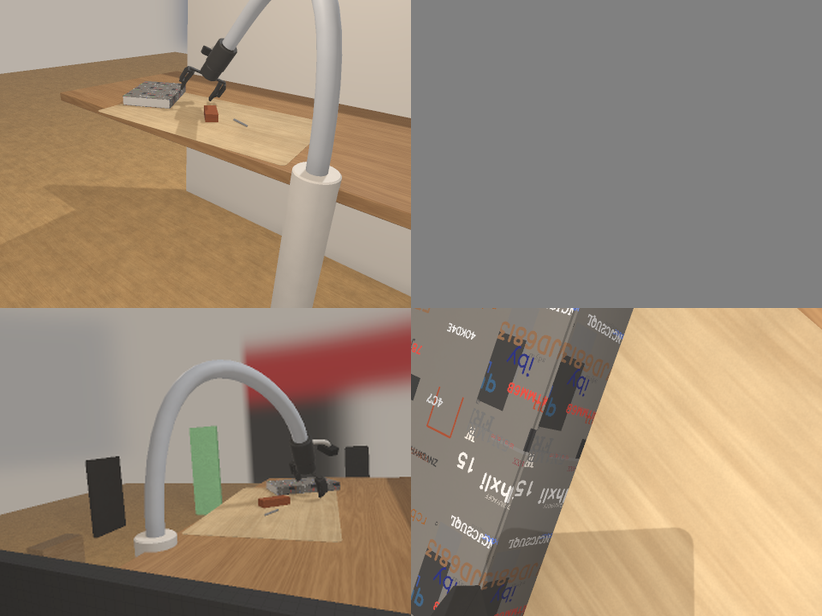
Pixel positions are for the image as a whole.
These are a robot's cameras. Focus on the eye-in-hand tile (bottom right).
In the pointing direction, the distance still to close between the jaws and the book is 0.046 metres.
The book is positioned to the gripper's left.
